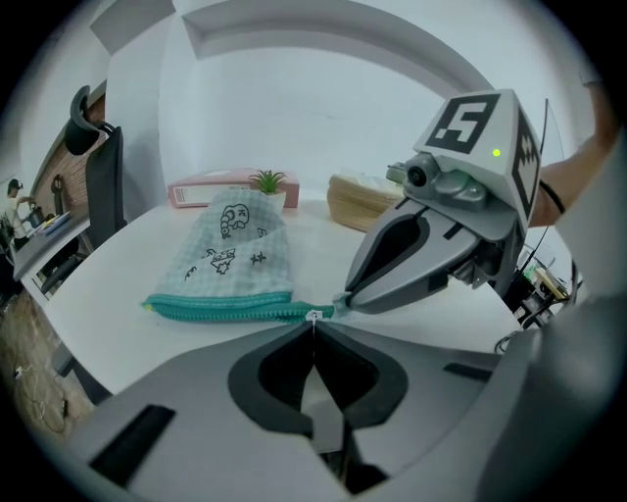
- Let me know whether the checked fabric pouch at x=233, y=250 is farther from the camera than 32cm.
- no
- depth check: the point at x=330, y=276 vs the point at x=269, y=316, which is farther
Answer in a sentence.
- I think the point at x=330, y=276.
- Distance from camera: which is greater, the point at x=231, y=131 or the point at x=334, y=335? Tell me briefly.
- Probably the point at x=231, y=131.
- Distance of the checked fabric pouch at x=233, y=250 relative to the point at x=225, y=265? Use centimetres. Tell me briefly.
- 1.8cm or so.
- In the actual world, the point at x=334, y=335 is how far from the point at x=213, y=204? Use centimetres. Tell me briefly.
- About 21.1cm apart.
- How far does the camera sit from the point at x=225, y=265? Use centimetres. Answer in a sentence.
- I'd say 12.4cm.
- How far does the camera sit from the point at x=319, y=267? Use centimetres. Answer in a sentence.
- It's roughly 18.7cm from the lens.
